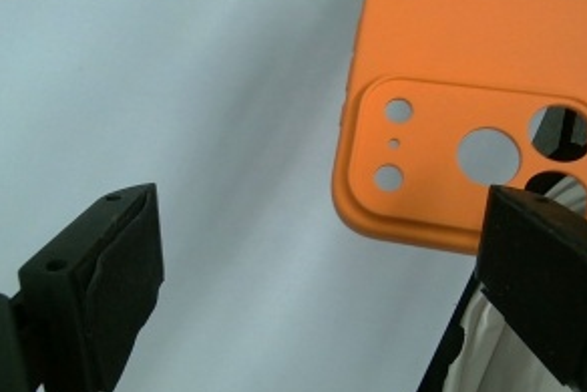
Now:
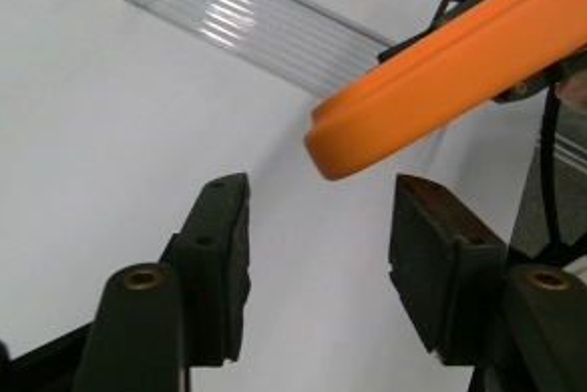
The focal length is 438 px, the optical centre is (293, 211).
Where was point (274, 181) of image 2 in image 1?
[284, 52]
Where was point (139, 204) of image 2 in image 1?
[130, 67]
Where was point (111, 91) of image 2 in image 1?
out of view
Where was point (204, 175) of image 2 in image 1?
[204, 38]
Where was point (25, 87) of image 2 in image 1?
out of view
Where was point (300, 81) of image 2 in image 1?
out of view
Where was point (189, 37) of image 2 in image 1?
out of view
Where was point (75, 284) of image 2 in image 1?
[62, 154]
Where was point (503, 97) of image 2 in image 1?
moved
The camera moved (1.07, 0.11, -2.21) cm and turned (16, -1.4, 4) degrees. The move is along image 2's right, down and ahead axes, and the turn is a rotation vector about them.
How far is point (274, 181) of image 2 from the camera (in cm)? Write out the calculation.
Same point in image 1: (284, 52)
Lens distortion: small
Without the rotation = (284, 52) rotated by (-16, 1.4, -4) degrees = (289, 181)
Shift in x = 289 − 274 = 15 px
Pixels from centre = 289 − 293 = -4 px
Depth = (focal length × move right − pixels from centre × move ahead) ÷ shift = (438 × 1.07 − (-4) × (-2.21)) ÷ 15 = (468.66 − 8.84) ÷ 15 = 459.82 ÷ 15 = 30.7 cm
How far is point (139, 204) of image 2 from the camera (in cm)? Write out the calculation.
Same point in image 1: (130, 67)
Lens distortion: small
Without the rotation = (130, 67) rotated by (-16, 1.4, -4) degrees = (144, 205)
Shift in x = 144 − 139 = 5 px, too small to triangulate
Estimated depth ≈ 28.6 cm
